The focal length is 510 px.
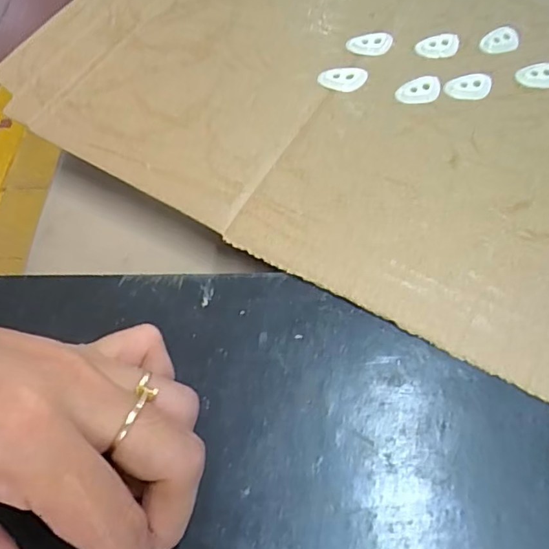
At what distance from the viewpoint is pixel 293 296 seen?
21.7 cm

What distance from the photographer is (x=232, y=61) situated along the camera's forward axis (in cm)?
27.3

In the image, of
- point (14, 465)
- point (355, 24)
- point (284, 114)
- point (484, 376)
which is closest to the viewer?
point (14, 465)

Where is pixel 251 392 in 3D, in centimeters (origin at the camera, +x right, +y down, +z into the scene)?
(-0.9, 4.6, 19.7)

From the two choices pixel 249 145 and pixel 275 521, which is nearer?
pixel 275 521

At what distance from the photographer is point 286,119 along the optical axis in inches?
10.13

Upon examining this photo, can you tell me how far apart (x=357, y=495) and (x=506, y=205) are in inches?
5.65

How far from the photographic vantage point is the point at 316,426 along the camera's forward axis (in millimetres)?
191

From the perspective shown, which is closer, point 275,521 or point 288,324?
point 275,521

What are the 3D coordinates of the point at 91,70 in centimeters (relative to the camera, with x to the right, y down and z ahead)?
(-9.7, -10.8, 27.1)

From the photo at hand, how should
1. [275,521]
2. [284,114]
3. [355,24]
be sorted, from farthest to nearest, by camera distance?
1. [355,24]
2. [284,114]
3. [275,521]

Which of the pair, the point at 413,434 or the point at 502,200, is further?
the point at 502,200

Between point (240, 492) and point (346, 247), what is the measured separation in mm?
107

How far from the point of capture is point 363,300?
0.697 feet

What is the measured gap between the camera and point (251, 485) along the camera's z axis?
181mm

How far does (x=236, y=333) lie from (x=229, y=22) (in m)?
0.18

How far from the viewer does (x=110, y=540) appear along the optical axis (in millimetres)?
134

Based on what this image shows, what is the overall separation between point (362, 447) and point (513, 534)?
0.06 metres

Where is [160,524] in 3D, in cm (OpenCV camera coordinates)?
(-3.5, 7.6, 15.5)

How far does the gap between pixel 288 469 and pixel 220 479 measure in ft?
0.08

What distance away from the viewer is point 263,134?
0.25 meters

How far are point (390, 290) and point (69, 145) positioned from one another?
0.551 feet

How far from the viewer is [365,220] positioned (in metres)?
0.23
